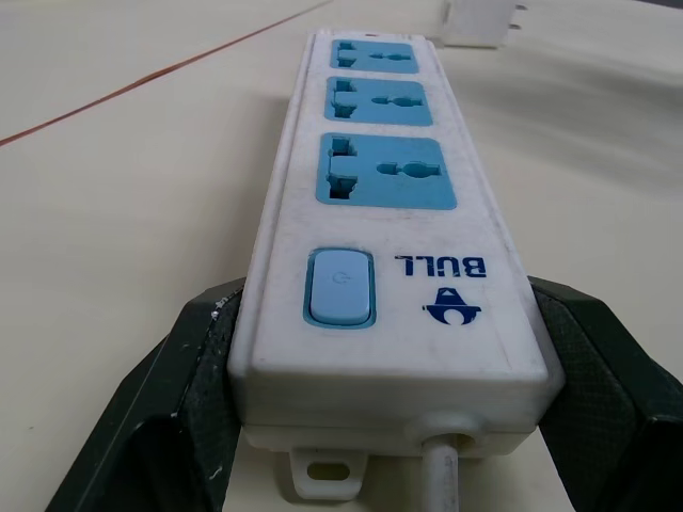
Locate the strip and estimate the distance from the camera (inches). (390, 245), 3.4 in
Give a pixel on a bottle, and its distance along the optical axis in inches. I don't see a bottle.
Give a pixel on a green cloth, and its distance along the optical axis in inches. No green cloth in view, so I can't say.
